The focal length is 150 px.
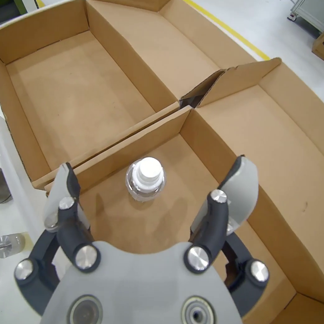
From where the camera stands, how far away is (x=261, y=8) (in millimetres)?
1618

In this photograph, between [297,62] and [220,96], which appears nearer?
[220,96]

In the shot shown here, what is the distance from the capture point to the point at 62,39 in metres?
0.286

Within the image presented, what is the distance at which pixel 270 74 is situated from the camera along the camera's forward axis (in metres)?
0.289

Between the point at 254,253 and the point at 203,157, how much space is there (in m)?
0.161

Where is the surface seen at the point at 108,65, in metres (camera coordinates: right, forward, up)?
(-0.111, 0.285, 0.200)

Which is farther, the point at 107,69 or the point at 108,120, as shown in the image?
the point at 107,69

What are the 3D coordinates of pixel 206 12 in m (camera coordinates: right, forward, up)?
(0.461, 1.391, 1.518)

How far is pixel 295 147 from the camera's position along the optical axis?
250mm

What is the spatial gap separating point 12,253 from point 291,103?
1.637ft

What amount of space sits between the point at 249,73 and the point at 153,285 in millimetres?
287

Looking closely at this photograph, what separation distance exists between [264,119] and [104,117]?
272 mm

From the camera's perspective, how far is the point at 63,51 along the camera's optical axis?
0.280 metres

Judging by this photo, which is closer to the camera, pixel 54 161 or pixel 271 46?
pixel 54 161

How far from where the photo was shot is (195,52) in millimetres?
327

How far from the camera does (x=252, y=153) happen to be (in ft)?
0.673

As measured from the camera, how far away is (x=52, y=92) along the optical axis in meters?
0.252
